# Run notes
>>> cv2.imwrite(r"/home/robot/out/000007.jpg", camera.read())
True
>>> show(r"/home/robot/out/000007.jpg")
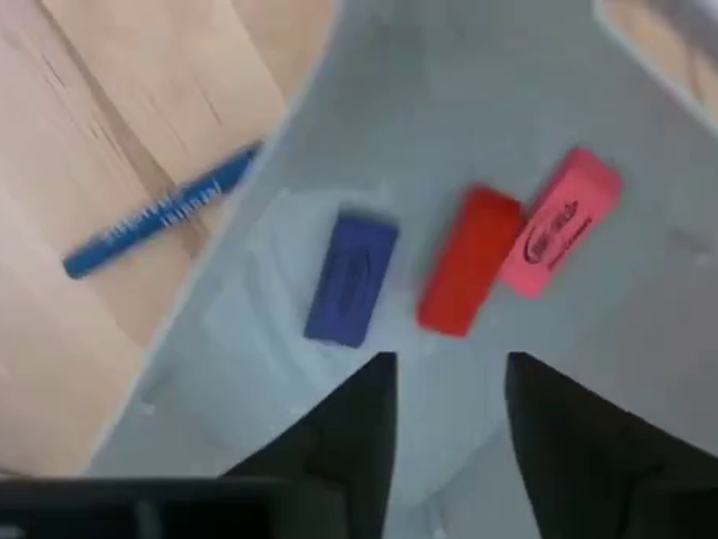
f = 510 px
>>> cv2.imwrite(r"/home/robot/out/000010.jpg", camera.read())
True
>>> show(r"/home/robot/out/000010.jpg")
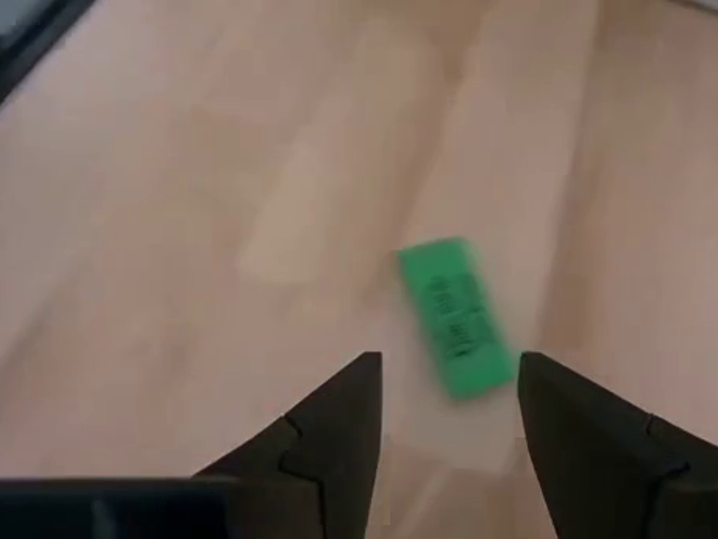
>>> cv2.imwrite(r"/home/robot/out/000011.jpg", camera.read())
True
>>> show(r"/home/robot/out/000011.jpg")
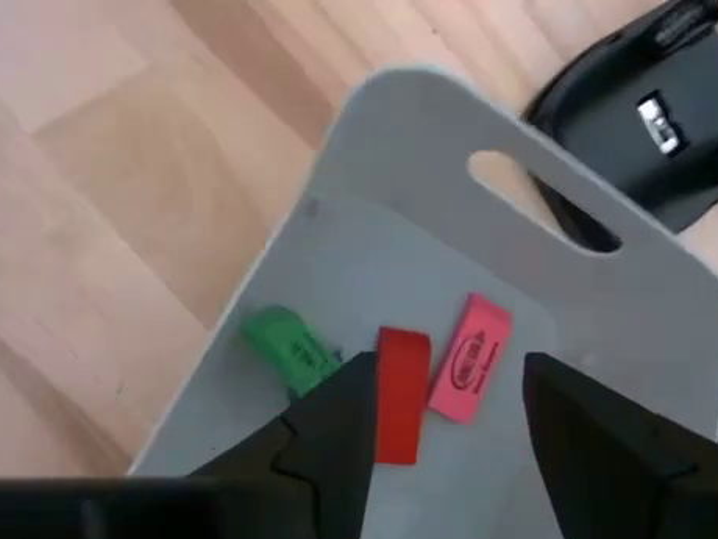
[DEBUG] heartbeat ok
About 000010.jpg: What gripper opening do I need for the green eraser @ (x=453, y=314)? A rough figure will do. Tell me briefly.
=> Best guess: 21 mm.
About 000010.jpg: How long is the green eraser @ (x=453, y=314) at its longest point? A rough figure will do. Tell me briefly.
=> Around 48 mm, longest side.
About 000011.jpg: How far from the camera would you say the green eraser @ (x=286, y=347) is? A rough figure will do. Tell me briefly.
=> 169 mm from the camera.
